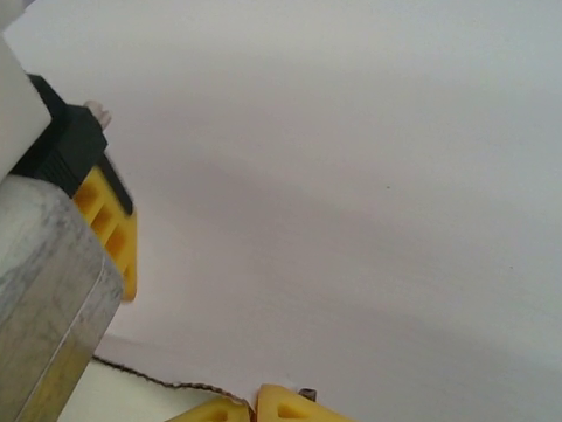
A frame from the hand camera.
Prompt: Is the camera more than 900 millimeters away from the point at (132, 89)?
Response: No

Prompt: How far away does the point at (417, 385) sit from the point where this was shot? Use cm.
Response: 19.5

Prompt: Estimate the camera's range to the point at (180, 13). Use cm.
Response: 47.9

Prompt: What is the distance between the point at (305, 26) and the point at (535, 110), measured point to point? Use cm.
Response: 20.3

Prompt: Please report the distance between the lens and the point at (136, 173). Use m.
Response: 0.331

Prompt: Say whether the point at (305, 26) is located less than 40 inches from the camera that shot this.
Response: Yes

